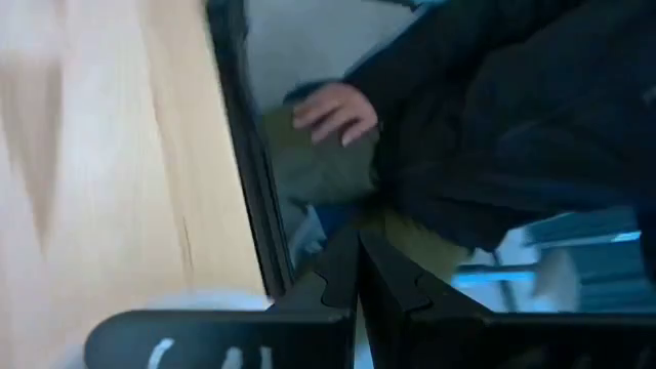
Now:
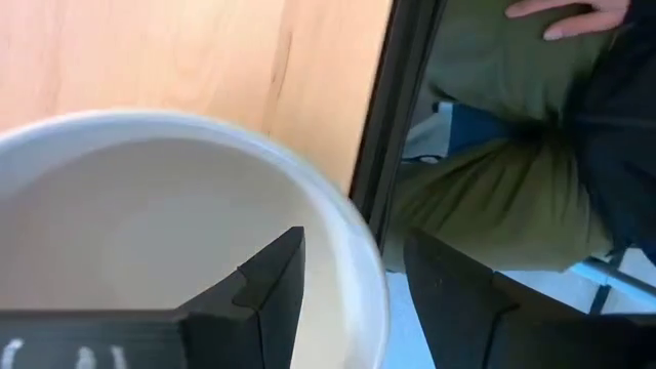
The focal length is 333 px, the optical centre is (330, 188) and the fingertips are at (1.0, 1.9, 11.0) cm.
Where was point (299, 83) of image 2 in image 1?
[203, 251]
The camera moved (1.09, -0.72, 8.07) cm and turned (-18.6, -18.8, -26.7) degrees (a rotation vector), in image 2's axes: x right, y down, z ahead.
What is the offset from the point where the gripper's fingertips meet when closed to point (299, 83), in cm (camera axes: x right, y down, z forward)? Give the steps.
Same point in image 1: (203, 251)
Lens distortion: small
With the camera's turn undone = (203, 251) rotated by (18.6, 18.8, 26.7) degrees = (325, 108)
Shift in x = 325 − 299 = 26 px
Pixels from centre = 325 − 330 = -5 px
Depth = (focal length × move right − pixels from centre × move ahead) / shift = (333 × 1.09 − (-5) × 8.07) / 26 = (362.97 − (-40.35)) / 26 = 403.32 / 26 = 15.5 cm
Right of the camera = (x − centre x) × depth / focal length = (299 − 330) × 15.5 / 333 = -1.4 cm
Down from the camera = (y − centre y) × depth / focal length = (83 − 188) × 15.5 / 333 = -4.9 cm
From the fingertips = (right, down, depth) − fingertips = (-1.4, -4.9, 15.5) − (1.0, 1.9, 11.0) = (-2.4, -6.8, 4.5) cm
Would closing now pinch that exact spot? no
